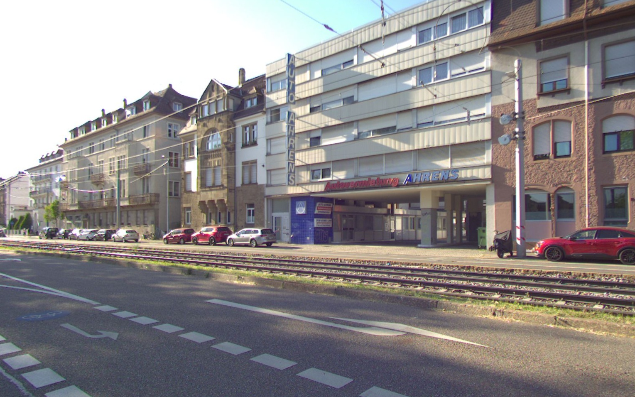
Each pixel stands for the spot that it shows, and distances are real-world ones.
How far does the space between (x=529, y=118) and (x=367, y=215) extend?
60.8 ft

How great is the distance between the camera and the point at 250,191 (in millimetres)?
39041

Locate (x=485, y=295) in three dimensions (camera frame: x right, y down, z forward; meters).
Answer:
(3.80, 2.15, 9.49)

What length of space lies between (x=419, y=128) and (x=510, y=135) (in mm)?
5785

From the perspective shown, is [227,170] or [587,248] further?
[227,170]

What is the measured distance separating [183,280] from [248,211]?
29.5m

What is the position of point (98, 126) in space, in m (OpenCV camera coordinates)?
(-34.48, -11.00, 64.25)

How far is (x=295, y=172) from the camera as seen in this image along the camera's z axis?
3543 centimetres

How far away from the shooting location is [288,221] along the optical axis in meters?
36.0

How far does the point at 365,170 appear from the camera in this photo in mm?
30999

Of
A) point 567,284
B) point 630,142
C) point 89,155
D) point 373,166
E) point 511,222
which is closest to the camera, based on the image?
point 567,284

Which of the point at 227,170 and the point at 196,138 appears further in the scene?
the point at 196,138

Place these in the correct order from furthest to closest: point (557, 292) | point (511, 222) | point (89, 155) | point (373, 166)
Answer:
point (89, 155), point (373, 166), point (511, 222), point (557, 292)

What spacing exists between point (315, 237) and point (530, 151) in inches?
662

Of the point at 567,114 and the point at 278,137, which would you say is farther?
the point at 278,137

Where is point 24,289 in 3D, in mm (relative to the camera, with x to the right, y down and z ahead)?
(-6670, 2011, 9089)

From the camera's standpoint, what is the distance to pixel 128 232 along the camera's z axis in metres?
46.2

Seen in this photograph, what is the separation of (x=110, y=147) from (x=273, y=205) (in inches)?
1381

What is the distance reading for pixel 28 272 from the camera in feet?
40.6

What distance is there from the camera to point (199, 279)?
10.4 metres

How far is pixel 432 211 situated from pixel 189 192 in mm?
27592

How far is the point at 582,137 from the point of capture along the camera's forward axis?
22380 mm

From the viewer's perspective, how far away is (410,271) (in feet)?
47.6
